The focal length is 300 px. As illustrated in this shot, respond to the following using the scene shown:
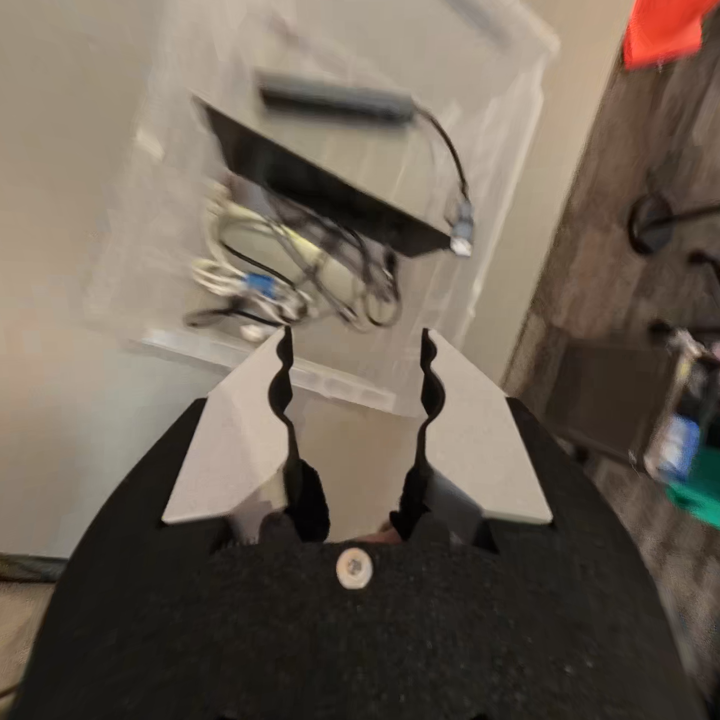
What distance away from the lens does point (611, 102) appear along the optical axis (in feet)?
3.878

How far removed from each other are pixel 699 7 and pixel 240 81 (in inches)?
69.05

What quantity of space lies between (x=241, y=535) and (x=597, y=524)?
73 millimetres

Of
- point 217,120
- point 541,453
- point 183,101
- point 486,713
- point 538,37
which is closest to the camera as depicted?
point 486,713

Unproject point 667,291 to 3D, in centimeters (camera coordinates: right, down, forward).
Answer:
(144.5, -32.4, 142.0)

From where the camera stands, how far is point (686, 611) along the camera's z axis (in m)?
1.783

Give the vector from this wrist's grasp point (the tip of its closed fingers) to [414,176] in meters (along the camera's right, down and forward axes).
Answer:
(0.055, -0.167, 0.148)

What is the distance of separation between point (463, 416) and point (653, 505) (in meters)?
2.253

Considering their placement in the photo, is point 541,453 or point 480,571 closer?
point 480,571

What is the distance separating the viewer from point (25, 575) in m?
0.296

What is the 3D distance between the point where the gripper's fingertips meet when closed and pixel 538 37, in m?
0.248

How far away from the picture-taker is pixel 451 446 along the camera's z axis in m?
0.075

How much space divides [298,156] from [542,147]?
0.304 metres

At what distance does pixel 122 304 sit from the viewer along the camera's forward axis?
0.203m

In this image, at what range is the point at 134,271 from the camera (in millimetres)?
236

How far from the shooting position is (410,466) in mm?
340

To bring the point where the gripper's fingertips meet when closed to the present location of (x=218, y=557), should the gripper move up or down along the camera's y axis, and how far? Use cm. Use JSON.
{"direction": "down", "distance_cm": 4.9}

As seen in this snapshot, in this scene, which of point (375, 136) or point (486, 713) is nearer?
point (486, 713)

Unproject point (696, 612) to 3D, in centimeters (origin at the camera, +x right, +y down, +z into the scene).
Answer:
(202.6, 152.3, 181.9)

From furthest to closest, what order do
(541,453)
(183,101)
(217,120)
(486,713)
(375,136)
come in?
(375,136)
(183,101)
(217,120)
(541,453)
(486,713)

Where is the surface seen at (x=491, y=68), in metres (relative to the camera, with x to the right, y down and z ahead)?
(0.106, -0.234, 0.242)

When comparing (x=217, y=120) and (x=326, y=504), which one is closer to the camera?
(x=217, y=120)

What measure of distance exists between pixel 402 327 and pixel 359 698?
293mm

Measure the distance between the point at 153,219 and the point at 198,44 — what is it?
0.139 m

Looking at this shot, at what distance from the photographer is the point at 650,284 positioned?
1.383 meters

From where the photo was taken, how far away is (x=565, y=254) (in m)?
1.217

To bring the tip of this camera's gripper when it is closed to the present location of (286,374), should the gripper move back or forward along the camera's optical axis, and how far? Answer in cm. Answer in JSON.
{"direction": "back", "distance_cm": 4.5}
